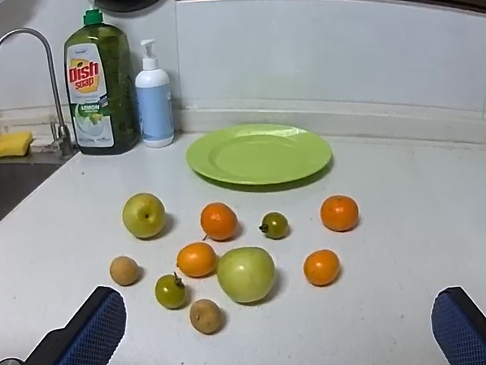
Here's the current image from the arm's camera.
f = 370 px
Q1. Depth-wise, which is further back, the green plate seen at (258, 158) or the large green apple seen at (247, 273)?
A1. The more distant is the green plate.

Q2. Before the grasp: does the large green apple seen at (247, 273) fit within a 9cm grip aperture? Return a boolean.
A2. True

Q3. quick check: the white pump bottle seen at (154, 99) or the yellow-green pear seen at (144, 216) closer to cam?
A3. The yellow-green pear sits closer.

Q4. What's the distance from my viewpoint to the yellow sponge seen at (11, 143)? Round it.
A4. 64cm from the camera.

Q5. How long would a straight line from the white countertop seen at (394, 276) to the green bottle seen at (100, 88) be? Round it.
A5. They're about 51cm apart.

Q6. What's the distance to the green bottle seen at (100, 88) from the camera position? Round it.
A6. Roughly 54cm.

